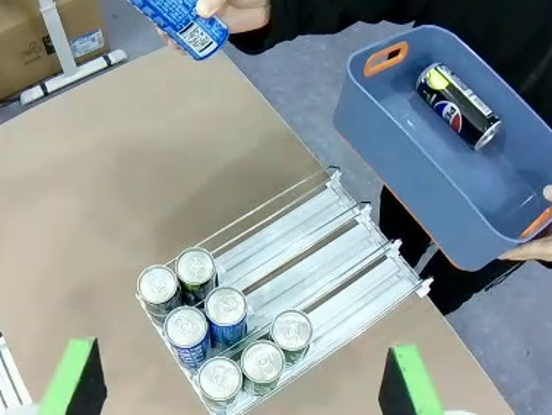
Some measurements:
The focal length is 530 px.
1. Please give distance of the dispenser seen at (330, 254) from pixel (542, 76). Report lengths in centimetres.
~41.3 centimetres
2. Please give distance of pixel (168, 86) from pixel (24, 94). Report lengths in centimetres.
~138.7 centimetres
3. Please give distance of pixel (472, 98) from pixel (75, 70). Report lengths in centimetres.
~186.2 centimetres
4. Please give distance of pixel (152, 89) from pixel (116, 295). Report lengths in centimetres.
~40.8 centimetres
5. Could you estimate how far pixel (24, 94) is from the camera in centimetres?
~201.9 centimetres
6. Does the camera see pixel (75, 70) from a shorter distance than pixel (152, 89)? Write 1 for yes and 0 for no.
0
7. So how far away from us is the dispenser seen at (330, 254) in this picture in centimetres?
~81.6 centimetres
